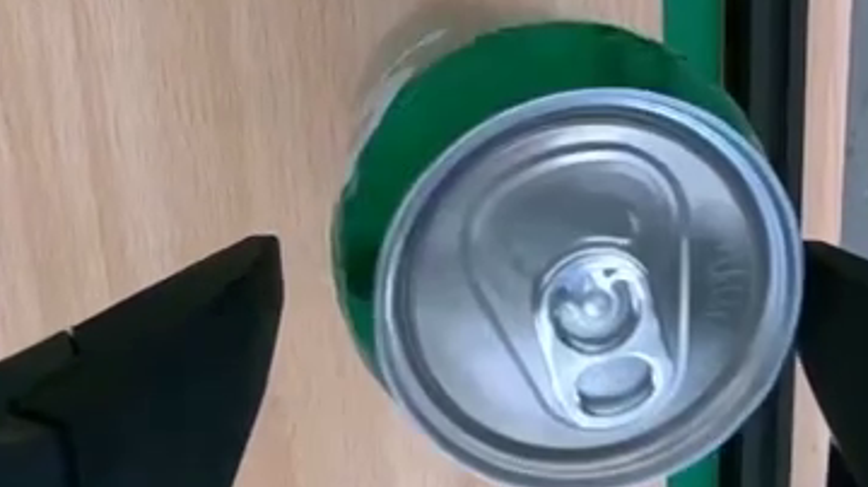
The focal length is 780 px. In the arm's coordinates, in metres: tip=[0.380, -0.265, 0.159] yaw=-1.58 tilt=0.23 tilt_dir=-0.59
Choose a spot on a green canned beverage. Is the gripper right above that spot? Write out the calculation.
Green canned beverage: pixel (565, 280)
Going straight down, the gripper lands at: (541, 268)
Gap right in the picture ≈ -0.003 m
Gap up in the picture ≈ 0.006 m
Picture right, in the arm's axes = (cos(yaw), sin(yaw)) = (cos(-1.58), sin(-1.58)) = (-0.009, -1.000)
Picture up, in the arm's axes = (-sin(yaw), cos(yaw)) = (1.000, -0.009)
Move = gap right × picture right + gap up × picture up = -0.003 × (-0.009, -1.000) + 0.006 × (1.000, -0.009) = (0.006, 0.003) m
Goal = tip + move = (0.380, -0.265) + (0.006, 0.003) = (0.386, -0.262) m
Distance to move = √(0.006² + 0.003²) = 0.007 m
Lined up (within 0.02 m)? 0.007 < 0.02, so yes
